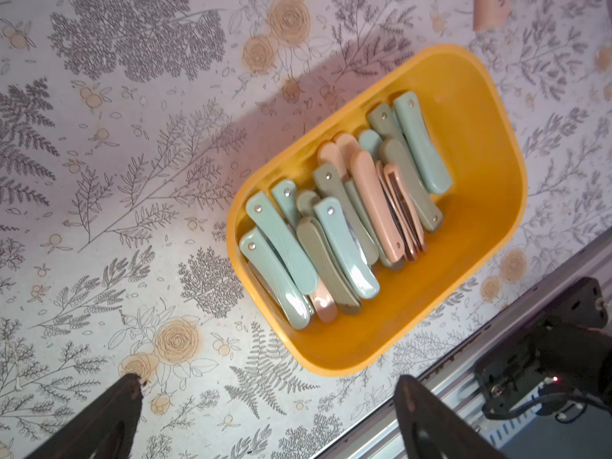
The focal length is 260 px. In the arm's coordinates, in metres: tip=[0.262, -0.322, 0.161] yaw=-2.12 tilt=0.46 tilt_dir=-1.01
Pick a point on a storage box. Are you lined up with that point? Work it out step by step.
Storage box: pixel (483, 203)
Where the gripper would land: (239, 284)
Gap right in the image: about 0.225 m
Gap up in the image: about 0.072 m
Image right, in the arm's axes = (cos(yaw), sin(yaw)) = (cos(-2.12), sin(-2.12)) = (-0.522, -0.853)
Image up, in the arm's axes = (-sin(yaw), cos(yaw)) = (0.853, -0.522)
Move = gap right * image right + gap up * image up = 0.225 * (-0.522, -0.853) + 0.072 * (0.853, -0.522) = (-0.056, -0.230) m
New position = tip + move = (0.262, -0.322) + (-0.056, -0.230) = (0.206, -0.552) m
Length of the move = sqrt((-0.056)^2 + (-0.230)^2) = 0.237 m
Lined up (within 0.02 m)? 0.237 >= 0.02, so no
